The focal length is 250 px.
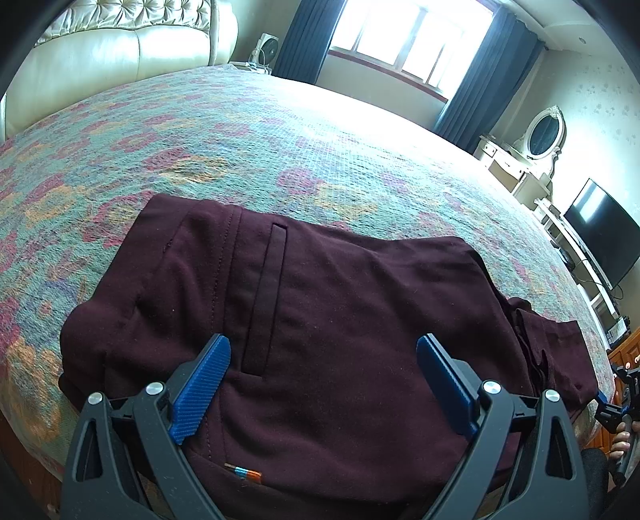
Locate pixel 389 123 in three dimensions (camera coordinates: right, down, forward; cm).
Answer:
(25.4, -55.9, 79.4)

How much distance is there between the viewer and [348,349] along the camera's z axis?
11.8cm

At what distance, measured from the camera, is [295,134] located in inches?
14.29

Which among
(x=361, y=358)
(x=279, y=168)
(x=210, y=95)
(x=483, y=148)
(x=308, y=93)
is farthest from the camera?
(x=483, y=148)

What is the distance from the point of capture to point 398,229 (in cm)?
24.1

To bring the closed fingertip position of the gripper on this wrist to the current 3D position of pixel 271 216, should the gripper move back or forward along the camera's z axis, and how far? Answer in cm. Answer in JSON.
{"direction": "forward", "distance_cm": 3.2}

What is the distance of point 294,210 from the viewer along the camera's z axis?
0.208 meters

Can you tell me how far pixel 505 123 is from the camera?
198.2cm

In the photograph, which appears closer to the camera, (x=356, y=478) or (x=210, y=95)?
(x=356, y=478)

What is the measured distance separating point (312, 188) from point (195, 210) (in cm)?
13.9

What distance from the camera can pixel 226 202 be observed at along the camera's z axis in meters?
0.188

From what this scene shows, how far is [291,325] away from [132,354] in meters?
0.076

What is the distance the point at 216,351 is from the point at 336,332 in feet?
0.198

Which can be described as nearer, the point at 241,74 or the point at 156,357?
the point at 156,357

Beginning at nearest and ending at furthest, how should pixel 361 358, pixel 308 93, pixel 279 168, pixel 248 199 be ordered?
pixel 361 358 < pixel 248 199 < pixel 279 168 < pixel 308 93

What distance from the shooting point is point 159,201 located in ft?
0.443

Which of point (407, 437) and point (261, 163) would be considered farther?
point (261, 163)

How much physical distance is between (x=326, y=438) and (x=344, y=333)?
5.5 cm

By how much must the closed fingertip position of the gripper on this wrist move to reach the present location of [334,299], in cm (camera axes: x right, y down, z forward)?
(0.6, -1.8, 0.4)

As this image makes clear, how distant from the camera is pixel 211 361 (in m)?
0.081

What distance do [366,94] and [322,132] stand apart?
2.520 meters

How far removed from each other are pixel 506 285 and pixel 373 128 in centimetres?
55.6

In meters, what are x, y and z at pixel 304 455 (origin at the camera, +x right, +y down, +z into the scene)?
(-0.008, 0.077, 0.080)

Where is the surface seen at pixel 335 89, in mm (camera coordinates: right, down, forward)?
(131, -2009, 2193)

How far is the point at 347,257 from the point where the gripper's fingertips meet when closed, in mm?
55

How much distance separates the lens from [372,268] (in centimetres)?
16.2

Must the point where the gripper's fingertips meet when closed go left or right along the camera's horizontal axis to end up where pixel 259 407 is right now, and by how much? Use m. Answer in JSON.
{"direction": "left", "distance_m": 0.027}
